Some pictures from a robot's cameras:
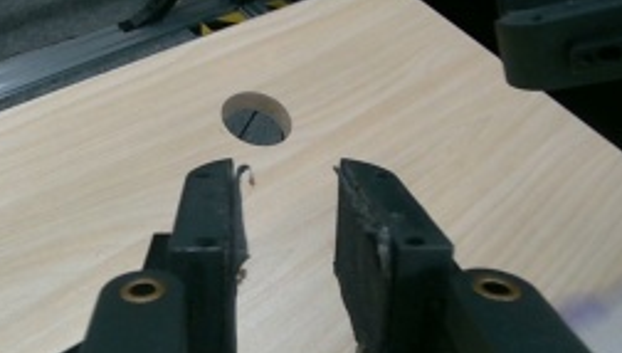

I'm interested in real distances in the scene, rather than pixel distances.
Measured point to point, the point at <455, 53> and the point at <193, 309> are 44.9 cm apart.
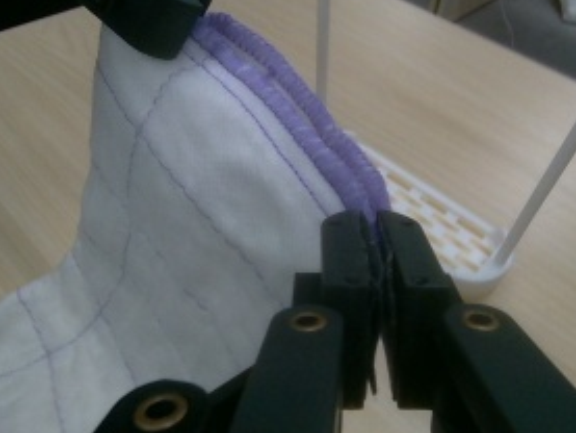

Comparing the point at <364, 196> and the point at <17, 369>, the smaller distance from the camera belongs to the point at <364, 196>.
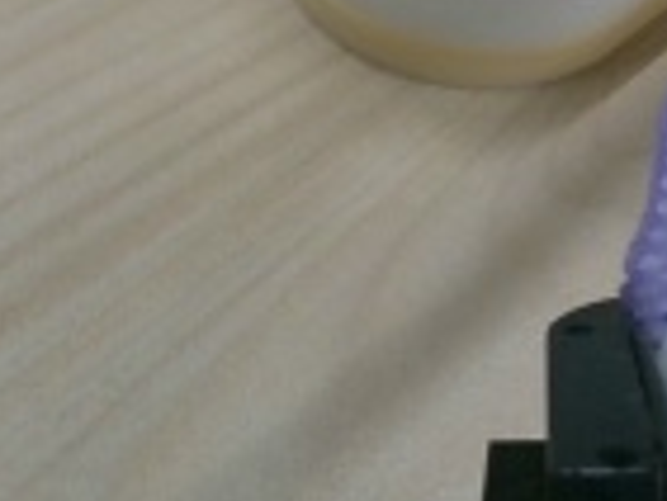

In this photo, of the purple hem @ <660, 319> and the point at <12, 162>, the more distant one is the point at <12, 162>.
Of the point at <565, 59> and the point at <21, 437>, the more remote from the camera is the point at <565, 59>.
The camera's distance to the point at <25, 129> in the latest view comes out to 16.6 cm.
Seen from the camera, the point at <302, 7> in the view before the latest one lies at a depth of 53.7 cm.
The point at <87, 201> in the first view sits 28.5 cm from the camera.
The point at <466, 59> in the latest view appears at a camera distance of 16.2 cm.
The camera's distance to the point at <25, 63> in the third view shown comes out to 17.3 cm.
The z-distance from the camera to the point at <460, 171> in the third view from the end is 39.3 cm.
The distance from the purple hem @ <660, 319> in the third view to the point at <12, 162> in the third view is 10.0 cm.
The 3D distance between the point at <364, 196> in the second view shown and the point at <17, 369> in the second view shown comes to 24.5 cm.
